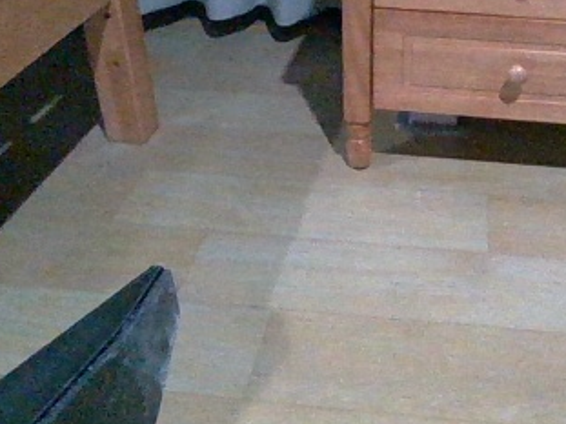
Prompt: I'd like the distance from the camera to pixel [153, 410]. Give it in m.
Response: 0.100m.

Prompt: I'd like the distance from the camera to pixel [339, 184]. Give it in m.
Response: 1.000m.

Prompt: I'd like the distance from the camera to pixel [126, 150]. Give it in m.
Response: 1.095m.

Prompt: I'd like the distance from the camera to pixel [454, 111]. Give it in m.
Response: 0.925m.

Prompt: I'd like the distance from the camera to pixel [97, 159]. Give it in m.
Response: 1.079m.

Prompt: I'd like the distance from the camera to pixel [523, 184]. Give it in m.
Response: 0.971m.

